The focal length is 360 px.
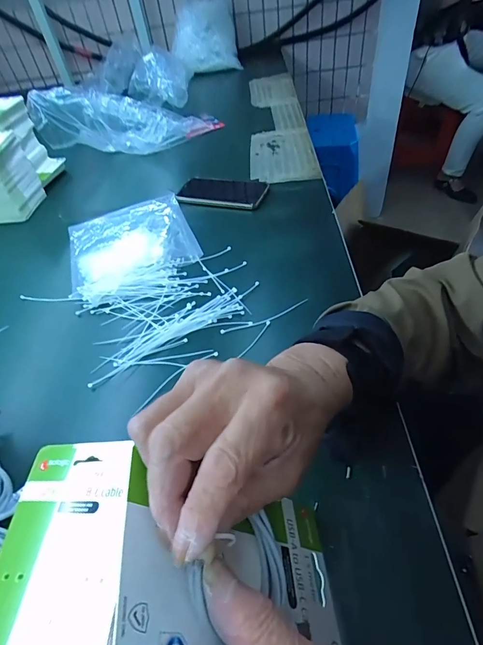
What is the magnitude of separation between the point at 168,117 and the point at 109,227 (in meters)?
0.372

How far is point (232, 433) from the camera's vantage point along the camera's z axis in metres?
0.170

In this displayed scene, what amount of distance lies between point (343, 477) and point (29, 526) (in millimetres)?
257

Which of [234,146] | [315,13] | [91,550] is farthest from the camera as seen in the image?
[315,13]

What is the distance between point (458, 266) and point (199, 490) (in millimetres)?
331

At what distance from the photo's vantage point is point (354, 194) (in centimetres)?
109.2

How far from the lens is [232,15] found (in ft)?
3.806

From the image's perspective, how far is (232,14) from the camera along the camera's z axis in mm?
1159

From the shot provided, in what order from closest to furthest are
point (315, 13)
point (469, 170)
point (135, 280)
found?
point (135, 280), point (315, 13), point (469, 170)

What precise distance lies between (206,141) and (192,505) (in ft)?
2.904

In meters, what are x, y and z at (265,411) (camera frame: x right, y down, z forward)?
(0.012, 0.043, 0.176)

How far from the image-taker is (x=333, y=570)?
0.907 feet

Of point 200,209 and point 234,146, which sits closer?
point 200,209

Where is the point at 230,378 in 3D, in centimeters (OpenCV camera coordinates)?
(-0.6, 2.9, 18.9)

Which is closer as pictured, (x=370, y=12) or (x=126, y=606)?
(x=126, y=606)

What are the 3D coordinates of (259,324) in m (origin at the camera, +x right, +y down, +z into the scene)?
(0.022, 0.002, 0.446)

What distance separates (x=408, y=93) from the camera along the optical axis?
4.658 ft

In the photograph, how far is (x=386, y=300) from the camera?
0.348 m

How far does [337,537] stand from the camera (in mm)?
290

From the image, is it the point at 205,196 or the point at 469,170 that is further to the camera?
the point at 469,170

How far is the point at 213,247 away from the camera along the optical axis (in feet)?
1.858

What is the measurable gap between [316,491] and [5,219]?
72.9 cm

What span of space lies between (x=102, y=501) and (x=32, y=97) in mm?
820
